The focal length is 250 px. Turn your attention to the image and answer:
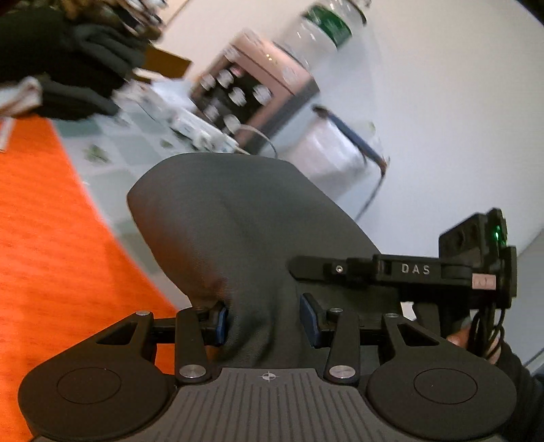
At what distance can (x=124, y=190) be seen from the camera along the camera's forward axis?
1.137 ft

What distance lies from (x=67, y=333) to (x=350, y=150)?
0.554 metres

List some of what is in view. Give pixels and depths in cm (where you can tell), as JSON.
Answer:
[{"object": "grey garment", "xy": [238, 218]}, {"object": "orange flower-print cloth", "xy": [51, 238], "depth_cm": 21.0}, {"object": "white power strip", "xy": [204, 136], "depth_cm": 59.1}, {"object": "pink box", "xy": [251, 92], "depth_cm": 65.2}, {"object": "large water bottle", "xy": [326, 37]}]

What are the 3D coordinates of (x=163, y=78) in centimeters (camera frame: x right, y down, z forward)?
(-39.3, -59.6, 76.8)

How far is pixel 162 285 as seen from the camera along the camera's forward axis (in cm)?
29.9

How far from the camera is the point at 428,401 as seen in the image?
0.042 metres

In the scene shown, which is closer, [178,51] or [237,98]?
[237,98]

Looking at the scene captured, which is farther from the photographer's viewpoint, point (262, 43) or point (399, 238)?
point (399, 238)

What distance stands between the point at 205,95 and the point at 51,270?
0.692 metres

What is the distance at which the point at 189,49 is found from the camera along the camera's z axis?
33.85 inches

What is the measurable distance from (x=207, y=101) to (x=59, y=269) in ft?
2.220

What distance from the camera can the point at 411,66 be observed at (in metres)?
0.649

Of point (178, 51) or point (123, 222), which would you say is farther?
point (178, 51)

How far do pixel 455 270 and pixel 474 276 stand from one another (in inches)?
0.99

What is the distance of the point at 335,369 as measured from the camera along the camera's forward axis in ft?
0.202

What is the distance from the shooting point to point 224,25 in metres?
0.784

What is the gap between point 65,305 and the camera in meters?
0.186

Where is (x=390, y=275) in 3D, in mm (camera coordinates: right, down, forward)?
(76, 24, 144)
